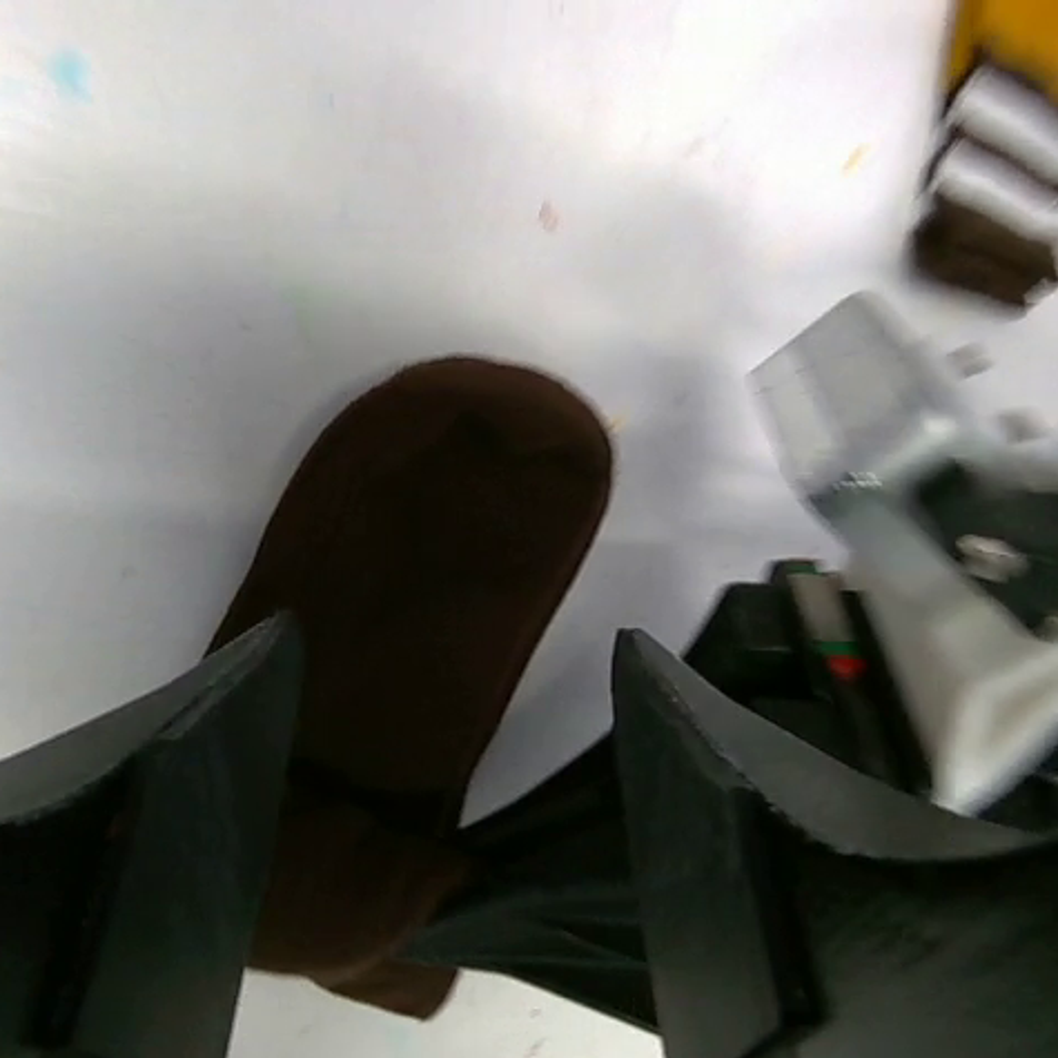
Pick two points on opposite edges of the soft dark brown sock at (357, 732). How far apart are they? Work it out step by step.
True size ≈ 14.4 cm
Endpoints: (281, 973), (477, 360)
Apparent size = √((477 - 281)² + (973 - 360)²) = 644 px
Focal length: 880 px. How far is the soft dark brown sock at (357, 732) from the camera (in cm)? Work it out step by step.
Distance = focal length · true size / apparent size = 880 · 14.4 / 644 = 19.7 cm
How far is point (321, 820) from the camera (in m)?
0.203
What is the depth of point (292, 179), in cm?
17.5
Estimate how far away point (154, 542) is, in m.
0.180
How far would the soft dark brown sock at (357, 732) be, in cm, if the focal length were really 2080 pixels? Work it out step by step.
Distance = focal length · true size / apparent size = 2080 · 14.4 / 644 = 46.5 cm
